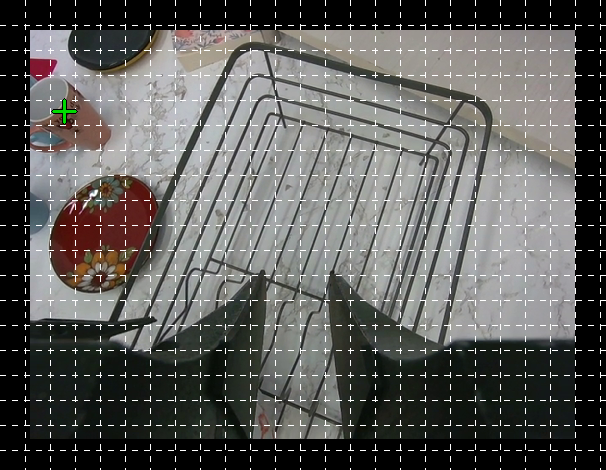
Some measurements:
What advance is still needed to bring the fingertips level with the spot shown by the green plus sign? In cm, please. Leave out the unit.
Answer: 30.7
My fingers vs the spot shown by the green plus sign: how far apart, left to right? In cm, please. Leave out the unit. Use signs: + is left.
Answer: +29.3
